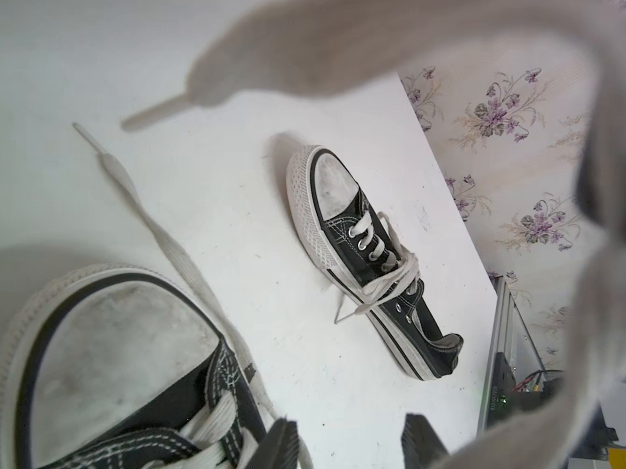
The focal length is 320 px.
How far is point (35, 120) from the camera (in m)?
0.150
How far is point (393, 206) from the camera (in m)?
0.406
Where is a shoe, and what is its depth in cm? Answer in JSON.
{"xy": [351, 243], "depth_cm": 26.2}
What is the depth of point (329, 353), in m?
0.256
